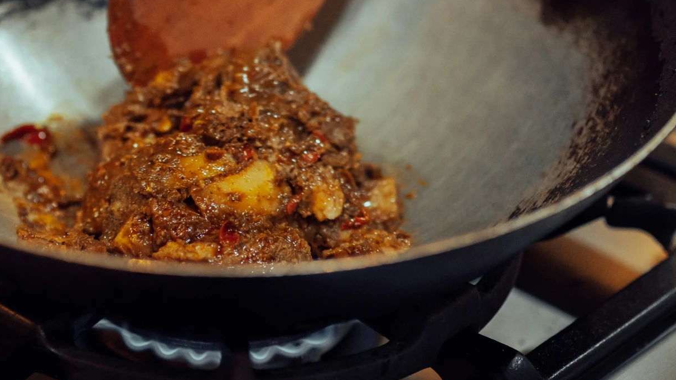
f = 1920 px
Let me know the length of the gas burner. Give it in cm. Round it. Say it as you would aloud.
nine centimetres
how long is the thing, the chunk of potato seen at (244, 191)
Give it in cm. Round it. Say it as you would aloud.
three centimetres
How far away from the viewer does the cooked meat sit in cm? Round it. Say it as you would aloud.
sixty-four centimetres
Estimate the real-world distance between the chunk of potato seen at (244, 191) and the gas burner seen at (215, 354). Give it in cm. Round it. Say it as you would aloud.
five centimetres
